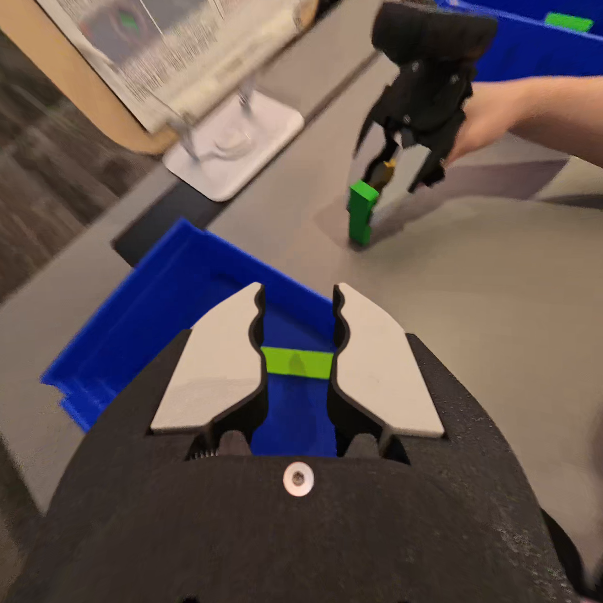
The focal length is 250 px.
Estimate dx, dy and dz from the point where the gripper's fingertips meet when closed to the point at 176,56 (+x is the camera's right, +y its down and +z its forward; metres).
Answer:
(-0.130, -0.250, 0.121)

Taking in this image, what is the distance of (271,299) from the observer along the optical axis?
0.336 meters

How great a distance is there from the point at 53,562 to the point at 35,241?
2.102 meters

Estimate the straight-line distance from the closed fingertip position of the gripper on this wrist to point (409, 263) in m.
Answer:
0.246

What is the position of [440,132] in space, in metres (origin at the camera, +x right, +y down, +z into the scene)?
(0.128, -0.157, 0.234)

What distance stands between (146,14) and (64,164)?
6.846 ft

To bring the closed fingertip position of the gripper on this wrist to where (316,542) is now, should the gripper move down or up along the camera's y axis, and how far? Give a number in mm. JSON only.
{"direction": "down", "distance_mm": 47}

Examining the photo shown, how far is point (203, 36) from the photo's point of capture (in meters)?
0.272

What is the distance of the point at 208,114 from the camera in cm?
53.0

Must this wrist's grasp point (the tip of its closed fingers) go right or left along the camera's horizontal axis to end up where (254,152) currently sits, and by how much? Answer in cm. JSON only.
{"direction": "left", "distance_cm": 8.0}

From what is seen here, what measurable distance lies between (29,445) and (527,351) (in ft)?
2.041

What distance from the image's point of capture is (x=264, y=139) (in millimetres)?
443

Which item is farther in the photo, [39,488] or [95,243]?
[95,243]

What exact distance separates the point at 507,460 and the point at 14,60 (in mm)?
4031

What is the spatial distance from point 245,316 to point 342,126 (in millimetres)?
460

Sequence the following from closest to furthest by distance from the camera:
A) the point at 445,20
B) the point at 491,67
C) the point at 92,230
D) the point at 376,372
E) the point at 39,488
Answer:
the point at 376,372 → the point at 445,20 → the point at 39,488 → the point at 491,67 → the point at 92,230

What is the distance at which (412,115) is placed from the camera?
0.241 meters

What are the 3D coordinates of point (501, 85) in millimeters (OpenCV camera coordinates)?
(192, -208, 243)

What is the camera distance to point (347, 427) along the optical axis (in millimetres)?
73

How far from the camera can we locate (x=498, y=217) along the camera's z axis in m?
0.340

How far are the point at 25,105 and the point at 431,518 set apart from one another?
10.797 ft

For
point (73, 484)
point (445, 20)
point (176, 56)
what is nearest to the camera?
point (73, 484)

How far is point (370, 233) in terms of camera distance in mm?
360

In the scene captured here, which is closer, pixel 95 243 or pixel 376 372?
pixel 376 372

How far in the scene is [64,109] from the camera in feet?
6.118

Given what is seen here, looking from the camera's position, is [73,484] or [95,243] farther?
[95,243]

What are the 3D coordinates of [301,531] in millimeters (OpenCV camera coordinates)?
(0, 39, 43)
